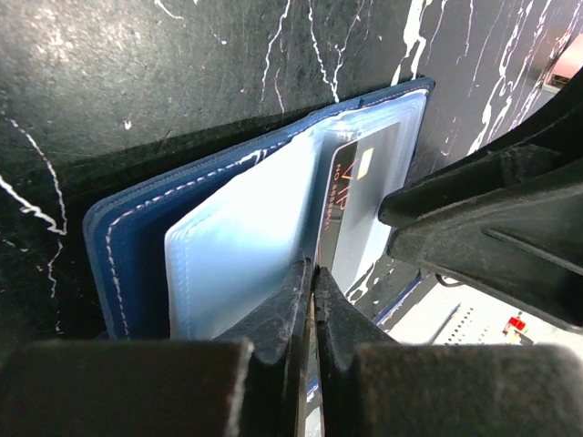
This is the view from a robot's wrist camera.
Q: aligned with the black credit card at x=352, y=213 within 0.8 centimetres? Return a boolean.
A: False
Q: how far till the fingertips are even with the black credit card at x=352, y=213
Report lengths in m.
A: 0.021 metres.
